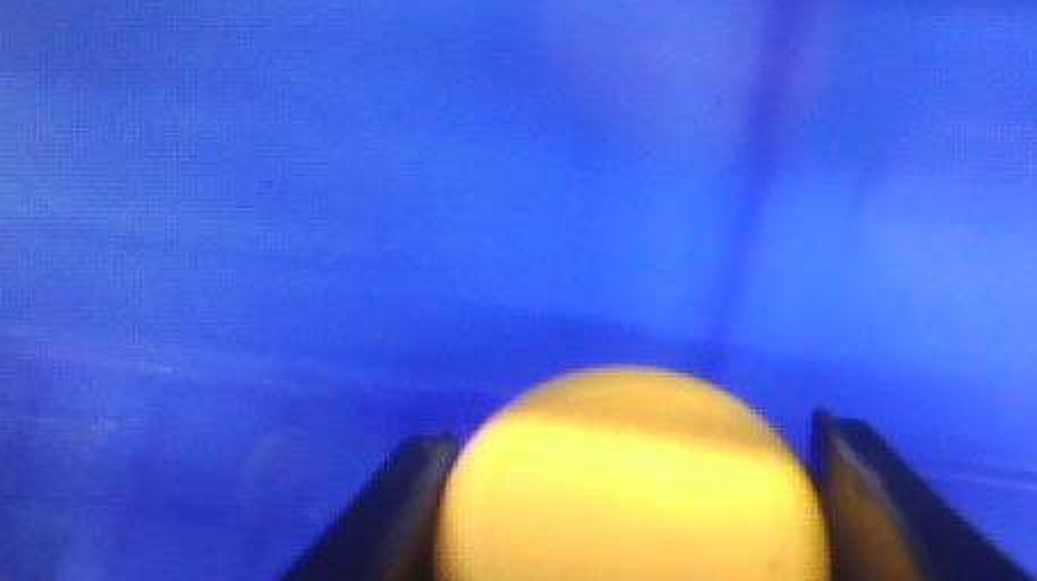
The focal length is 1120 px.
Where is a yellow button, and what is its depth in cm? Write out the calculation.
Pixel: (632, 547)
Opposite edges: (438, 567), (827, 567)
Apparent span = 827 - 438 = 389 px
Actual span ≈ 3.4 cm
Depth = focal length · actual span / apparent span = 1120 · 3.4 / 389 = 9.8 cm
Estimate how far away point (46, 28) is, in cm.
10.9
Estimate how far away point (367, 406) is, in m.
0.195
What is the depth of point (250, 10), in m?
0.103
